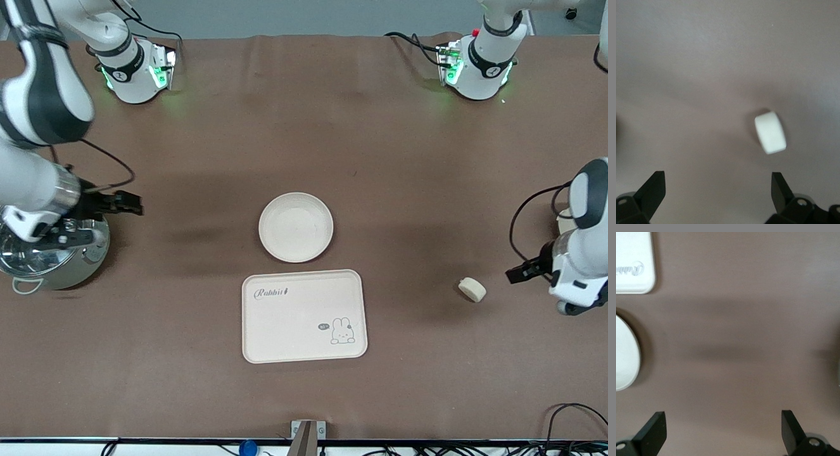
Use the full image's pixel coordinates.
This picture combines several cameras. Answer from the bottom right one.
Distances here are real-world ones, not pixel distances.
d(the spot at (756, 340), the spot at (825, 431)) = 23.6 cm
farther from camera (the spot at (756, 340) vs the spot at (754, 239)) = the spot at (756, 340)
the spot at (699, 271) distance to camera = 36.4 cm
